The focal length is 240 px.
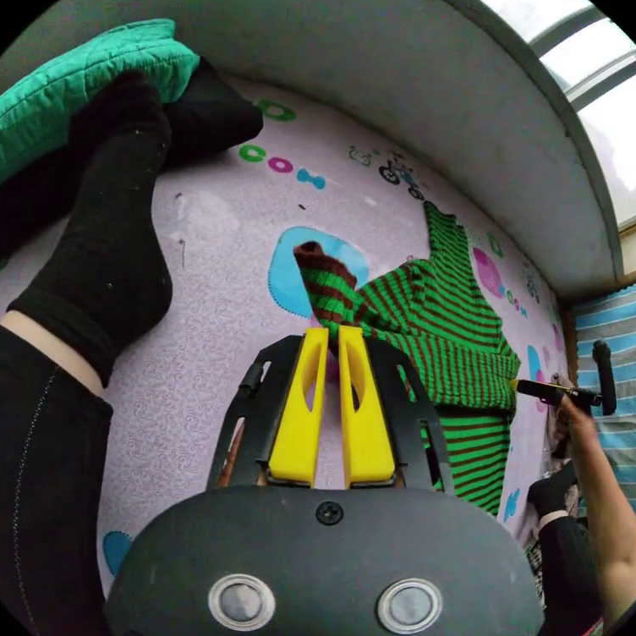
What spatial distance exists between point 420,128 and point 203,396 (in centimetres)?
62.0

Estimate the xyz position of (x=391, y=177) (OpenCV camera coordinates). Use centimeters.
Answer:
(13.1, -25.7, 38.0)

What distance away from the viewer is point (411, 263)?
28.7 centimetres

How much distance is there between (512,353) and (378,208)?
35.6cm

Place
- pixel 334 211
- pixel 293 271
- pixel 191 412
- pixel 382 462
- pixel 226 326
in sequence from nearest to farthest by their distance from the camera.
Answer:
1. pixel 382 462
2. pixel 191 412
3. pixel 226 326
4. pixel 293 271
5. pixel 334 211

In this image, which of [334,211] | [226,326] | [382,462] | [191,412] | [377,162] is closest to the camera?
[382,462]

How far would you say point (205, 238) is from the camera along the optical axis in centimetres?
21.3

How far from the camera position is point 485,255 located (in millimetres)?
448

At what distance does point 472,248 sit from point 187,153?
0.519 m

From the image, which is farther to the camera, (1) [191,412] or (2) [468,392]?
(2) [468,392]

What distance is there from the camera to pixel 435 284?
0.305m

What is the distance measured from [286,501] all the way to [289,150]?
383 millimetres

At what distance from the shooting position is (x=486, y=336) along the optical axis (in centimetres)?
34.2

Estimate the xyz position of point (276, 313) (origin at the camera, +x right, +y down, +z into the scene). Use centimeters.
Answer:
(-3.9, -0.5, 21.8)

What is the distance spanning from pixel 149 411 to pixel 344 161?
1.361ft

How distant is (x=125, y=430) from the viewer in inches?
5.39

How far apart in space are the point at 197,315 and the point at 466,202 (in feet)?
2.147

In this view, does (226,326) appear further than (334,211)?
No

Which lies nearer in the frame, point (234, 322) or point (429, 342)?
point (234, 322)

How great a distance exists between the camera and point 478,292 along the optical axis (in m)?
0.356

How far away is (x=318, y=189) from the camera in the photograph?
0.292 meters

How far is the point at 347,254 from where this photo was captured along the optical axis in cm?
27.3

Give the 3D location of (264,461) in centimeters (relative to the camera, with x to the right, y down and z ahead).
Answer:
(-1.6, 4.2, 6.2)
